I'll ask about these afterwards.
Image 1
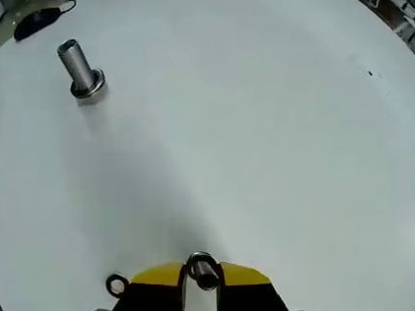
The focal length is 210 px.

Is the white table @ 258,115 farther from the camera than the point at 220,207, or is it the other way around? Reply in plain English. It's the white table @ 258,115.
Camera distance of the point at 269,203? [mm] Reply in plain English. It's roughly 156 mm from the lens.
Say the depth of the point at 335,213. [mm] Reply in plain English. I'd say 157 mm.
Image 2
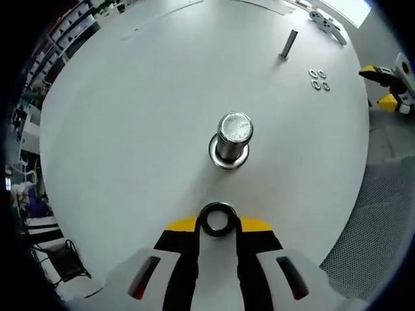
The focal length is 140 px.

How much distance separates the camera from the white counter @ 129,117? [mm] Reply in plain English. Depth: 145 mm.
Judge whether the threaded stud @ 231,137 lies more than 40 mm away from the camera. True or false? True.
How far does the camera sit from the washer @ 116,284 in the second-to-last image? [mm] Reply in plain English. 121 mm.
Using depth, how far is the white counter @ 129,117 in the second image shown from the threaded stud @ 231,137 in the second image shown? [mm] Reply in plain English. Around 146 mm, point to point.
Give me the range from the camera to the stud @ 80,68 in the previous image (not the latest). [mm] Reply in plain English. Approximately 142 mm.
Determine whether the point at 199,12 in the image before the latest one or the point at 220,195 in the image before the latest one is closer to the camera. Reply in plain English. The point at 220,195 in the image before the latest one sits closer.
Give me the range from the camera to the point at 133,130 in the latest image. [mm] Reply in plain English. Somewhere near 142 mm.
